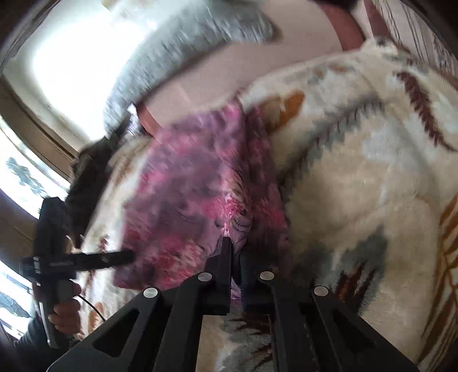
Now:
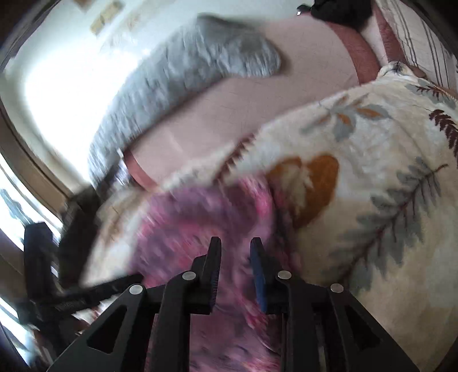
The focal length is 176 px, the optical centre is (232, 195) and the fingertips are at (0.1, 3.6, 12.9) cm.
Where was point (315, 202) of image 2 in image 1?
[285, 117]
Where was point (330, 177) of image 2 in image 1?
[298, 103]
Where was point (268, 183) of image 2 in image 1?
[255, 113]
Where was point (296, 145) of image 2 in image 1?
[278, 89]
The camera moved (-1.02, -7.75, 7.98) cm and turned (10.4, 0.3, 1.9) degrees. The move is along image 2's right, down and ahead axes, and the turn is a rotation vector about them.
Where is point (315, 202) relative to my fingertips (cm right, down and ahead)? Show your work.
Same point in image 1: (285, 117)
Lens distortion: too large to triangulate
Estimated depth ≈ 16.1 cm
Right of the camera ≈ 8.3 cm
Down from the camera ≈ 0.7 cm
Offset = (right, down, depth) - fingertips = (8.3, 0.7, 16.1) - (0.1, 3.6, 12.9) = (8.2, -2.9, 3.2) cm
Between the fingers? no
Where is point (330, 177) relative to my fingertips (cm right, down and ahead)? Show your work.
Same point in image 1: (298, 103)
Lens distortion: large, but it has little effect on this depth
Without the rotation = (298, 103) rotated by (-10.4, -0.3, -1.9) degrees = (290, 139)
Shift in x = 290 - 330 = -40 px
Pixels from centre = 290 - 232 = 58 px
Depth = (focal length * move right - pixels from centre * move ahead) / shift = (176 * (-1.02) - 58 * 7.98) / (-40) = (-179.52 - 462.84) / (-40) = -642.36 / (-40) = 16.1 cm
Right of the camera ≈ 10.1 cm
Down from the camera ≈ -1.9 cm
Offset = (right, down, depth) - fingertips = (10.1, -1.9, 16.1) - (0.1, 3.6, 12.9) = (10.0, -5.5, 3.2) cm
Between the fingers? no
